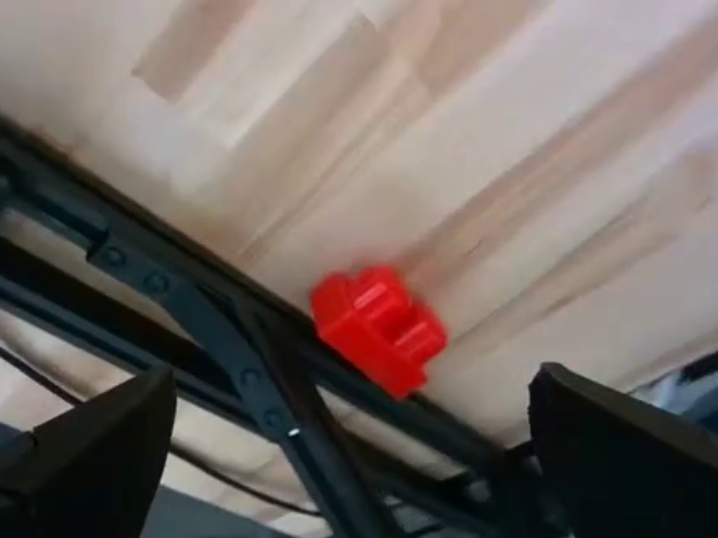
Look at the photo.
<question>How wide does the red block measure in centimeters?</question>
<answer>4.3 centimeters</answer>
<question>How much distance separates the camera from the worktop in centimeters?</question>
<answer>20.5 centimeters</answer>
<question>What size is the red block along its longest edge in centimeters?</question>
<answer>6.5 centimeters</answer>
